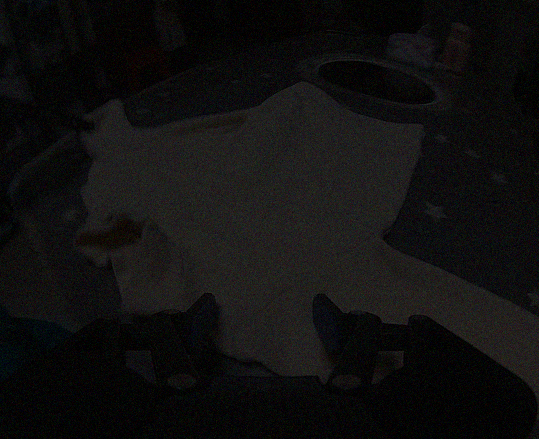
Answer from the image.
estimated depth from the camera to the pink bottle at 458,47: 508 mm
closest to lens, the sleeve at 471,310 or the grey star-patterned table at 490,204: the sleeve
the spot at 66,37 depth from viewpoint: 1032 mm
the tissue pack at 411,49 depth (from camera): 525 mm
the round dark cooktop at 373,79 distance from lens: 462 mm
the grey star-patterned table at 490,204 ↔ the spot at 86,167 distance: 464 mm
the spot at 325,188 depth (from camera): 218 mm
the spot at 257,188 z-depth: 212 mm
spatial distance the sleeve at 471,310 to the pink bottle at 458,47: 735 mm
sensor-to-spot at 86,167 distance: 289 mm
